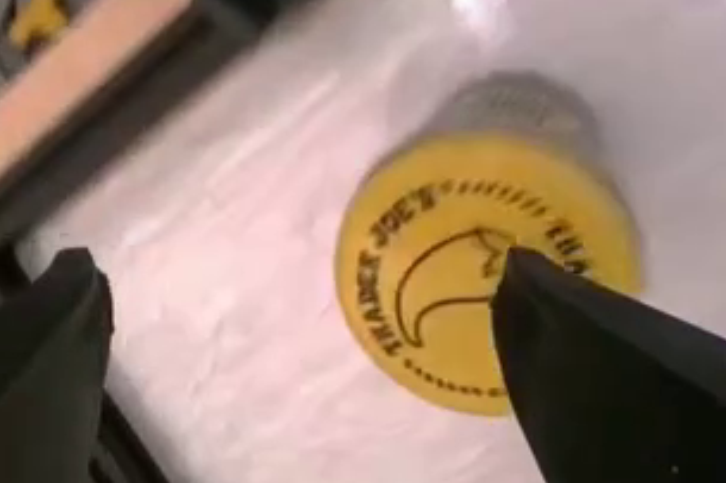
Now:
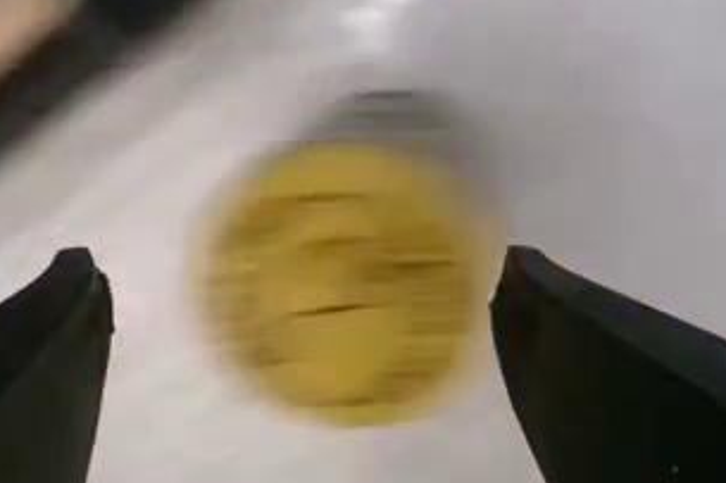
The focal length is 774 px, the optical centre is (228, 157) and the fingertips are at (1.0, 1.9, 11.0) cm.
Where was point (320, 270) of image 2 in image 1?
[455, 255]
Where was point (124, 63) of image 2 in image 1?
[255, 47]
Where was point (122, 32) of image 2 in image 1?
[250, 16]
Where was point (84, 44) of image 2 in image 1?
[213, 30]
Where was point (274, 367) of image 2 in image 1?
[405, 354]
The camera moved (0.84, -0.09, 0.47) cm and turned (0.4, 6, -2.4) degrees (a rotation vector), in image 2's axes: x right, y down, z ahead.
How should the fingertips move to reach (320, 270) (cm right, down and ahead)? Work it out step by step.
In image 1: (455, 255)
Lens distortion: small
Without the rotation = (455, 255) rotated by (-0.4, -6, 2.4) degrees = (365, 266)
Parallax in x = 365 - 320 = 45 px
Pixels from centre = 365 - 228 = 137 px
Depth = (focal length * move right - pixels from centre * move ahead) / parallax = (774 * 0.84 - 137 * 0.47) / 45 = (650.16 - 64.39) / 45 = 585.77 / 45 = 13.0 cm
Right of the camera = (x - centre x) * depth / focal length = (320 - 228) * 13.0 / 774 = 1.5 cm
Down from the camera = (y - centre y) * depth / focal length = (270 - 157) * 13.0 / 774 = 1.9 cm
From the fingertips = (right, down, depth) - fingertips = (1.5, 1.9, 13.0) - (1.0, 1.9, 11.0) = (0.5, 0.0, 2.0) cm
Between the fingers? no
